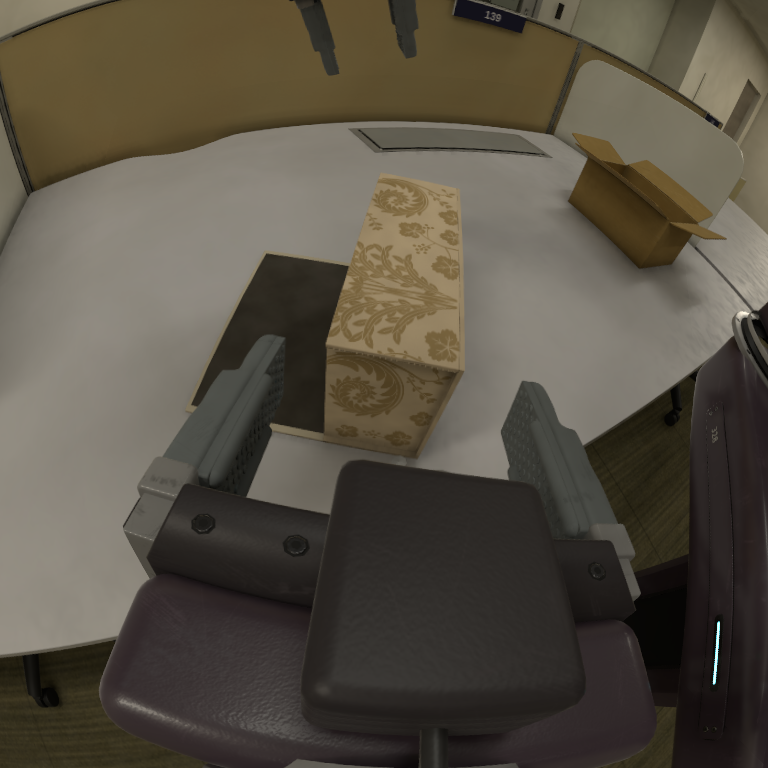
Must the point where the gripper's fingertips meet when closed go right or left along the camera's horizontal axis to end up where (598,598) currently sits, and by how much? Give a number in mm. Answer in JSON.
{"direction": "right", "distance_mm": 36}

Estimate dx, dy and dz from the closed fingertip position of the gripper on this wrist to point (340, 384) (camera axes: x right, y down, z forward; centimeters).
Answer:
(-3.5, -0.1, 9.9)

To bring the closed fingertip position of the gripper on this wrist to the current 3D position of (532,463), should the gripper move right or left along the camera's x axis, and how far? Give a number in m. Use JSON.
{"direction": "right", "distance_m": 0.045}

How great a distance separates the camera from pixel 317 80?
2.172ft

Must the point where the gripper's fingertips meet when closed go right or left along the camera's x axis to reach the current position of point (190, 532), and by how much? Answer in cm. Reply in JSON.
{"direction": "left", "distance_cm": 4.1}

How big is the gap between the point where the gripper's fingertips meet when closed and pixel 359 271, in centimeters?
12.7

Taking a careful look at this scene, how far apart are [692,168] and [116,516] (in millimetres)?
1223

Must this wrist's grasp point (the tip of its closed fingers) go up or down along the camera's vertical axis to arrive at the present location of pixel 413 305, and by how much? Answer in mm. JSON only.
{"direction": "up", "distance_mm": 51}

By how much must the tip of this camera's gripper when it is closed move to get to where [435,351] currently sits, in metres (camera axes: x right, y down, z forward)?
(0.023, -0.020, 0.068)

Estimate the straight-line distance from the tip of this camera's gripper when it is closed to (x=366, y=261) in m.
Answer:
0.138

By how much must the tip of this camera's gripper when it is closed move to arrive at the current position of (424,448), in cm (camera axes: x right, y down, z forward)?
(2.8, 5.3, 17.2)

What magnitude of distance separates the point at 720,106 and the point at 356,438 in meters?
6.537

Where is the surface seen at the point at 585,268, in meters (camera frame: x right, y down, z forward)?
(0.313, -0.179, 0.539)

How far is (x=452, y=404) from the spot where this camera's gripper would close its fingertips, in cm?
21.1

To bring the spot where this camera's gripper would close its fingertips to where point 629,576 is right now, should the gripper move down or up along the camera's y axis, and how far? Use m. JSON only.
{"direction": "down", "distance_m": 0.047}

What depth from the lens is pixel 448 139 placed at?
75.8 centimetres

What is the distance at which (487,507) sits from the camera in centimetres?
5.1

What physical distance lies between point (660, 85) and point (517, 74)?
77.3cm

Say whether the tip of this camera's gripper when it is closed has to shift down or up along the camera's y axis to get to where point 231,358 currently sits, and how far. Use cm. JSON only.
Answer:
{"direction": "up", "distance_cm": 2.5}

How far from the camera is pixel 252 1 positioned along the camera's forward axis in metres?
0.457
